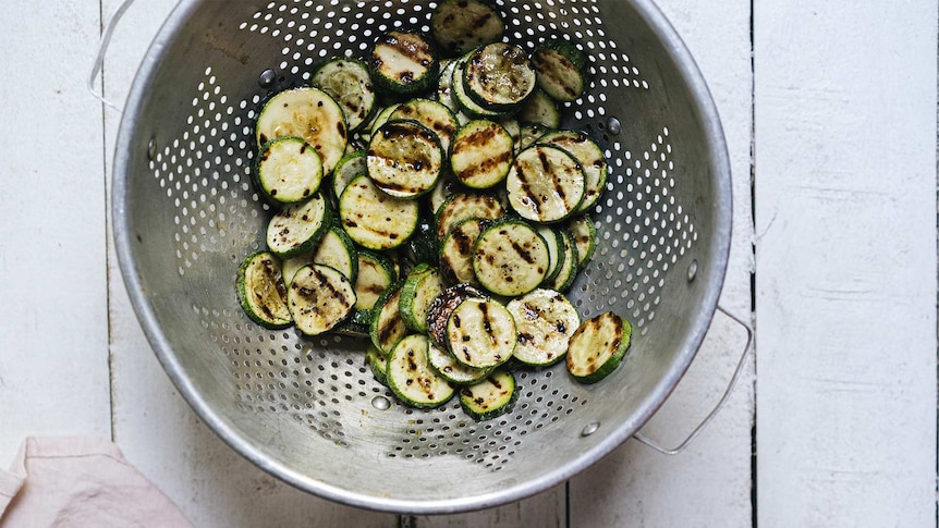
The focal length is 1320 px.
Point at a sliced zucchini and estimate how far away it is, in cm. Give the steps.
Pixel: (306, 122)
Edge pixels: (265, 105), (348, 140)
Span in pixels = sqrt((348 - 265)**2 + (140 - 105)**2) = 90 px
Physical span ~ 4.7 cm
Distance = focal length * physical span / span in pixels = 1320 * 4.7 / 90 = 68.9 cm
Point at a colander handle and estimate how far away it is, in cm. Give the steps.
Pixel: (718, 404)
Edge pixels: (667, 454), (752, 329)
Span in pixels = sqrt((752 - 667)**2 + (454 - 329)**2) = 151 px
Physical span ~ 7.5 cm
Distance = focal length * physical span / span in pixels = 1320 * 7.5 / 151 = 65.6 cm
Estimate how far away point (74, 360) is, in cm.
74.4
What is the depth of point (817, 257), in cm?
75.2
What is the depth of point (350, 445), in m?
0.68
